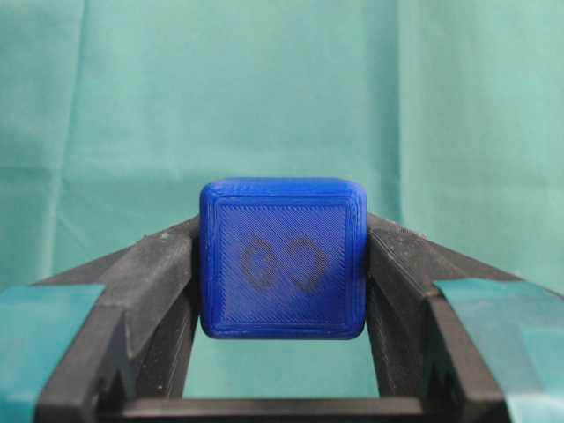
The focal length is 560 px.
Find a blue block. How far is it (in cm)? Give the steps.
Position in the image: (283, 241)
Edge pixels: (200, 257), (363, 259)
Apparent size = √((363 - 200)² + (259 - 257)²) = 163 px
Actual size ≈ 4.0 cm
Depth = focal length × actual size / apparent size = 560 × 4.0 / 163 = 13.7 cm
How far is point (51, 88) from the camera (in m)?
0.415
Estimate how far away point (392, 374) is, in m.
0.130
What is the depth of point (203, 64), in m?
0.422
